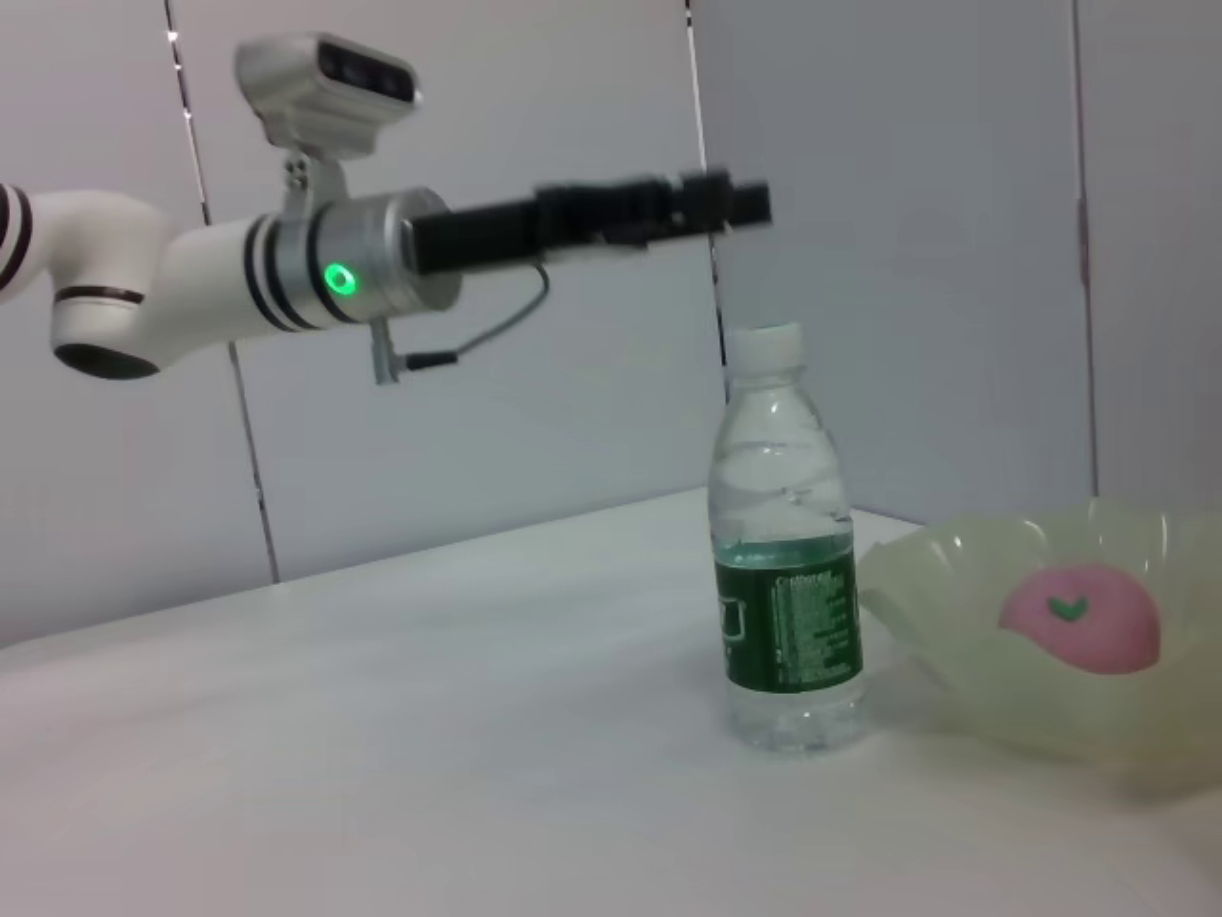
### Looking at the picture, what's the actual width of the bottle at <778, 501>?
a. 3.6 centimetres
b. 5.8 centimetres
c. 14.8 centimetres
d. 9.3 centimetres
b.

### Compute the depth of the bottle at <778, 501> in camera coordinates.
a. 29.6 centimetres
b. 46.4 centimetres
b.

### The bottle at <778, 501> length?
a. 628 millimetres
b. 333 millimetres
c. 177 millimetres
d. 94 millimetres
c.

